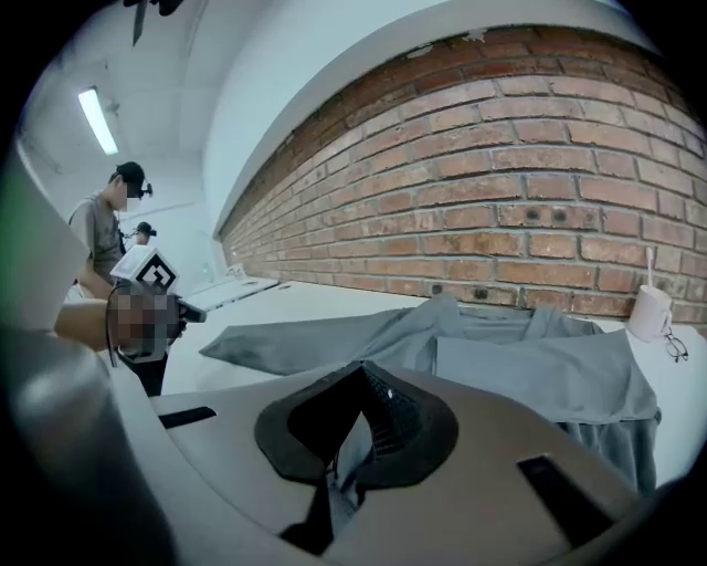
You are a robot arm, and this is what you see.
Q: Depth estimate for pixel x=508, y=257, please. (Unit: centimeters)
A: roughly 29.0 centimeters
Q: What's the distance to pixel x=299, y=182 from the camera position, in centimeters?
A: roughly 62.8 centimeters
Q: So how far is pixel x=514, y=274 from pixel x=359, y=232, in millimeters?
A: roughly 435 millimeters
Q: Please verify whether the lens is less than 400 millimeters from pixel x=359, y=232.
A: no
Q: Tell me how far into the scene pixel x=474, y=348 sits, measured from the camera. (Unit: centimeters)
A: roughly 21.1 centimeters
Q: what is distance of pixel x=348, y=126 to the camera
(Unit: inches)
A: roughly 16.2 inches
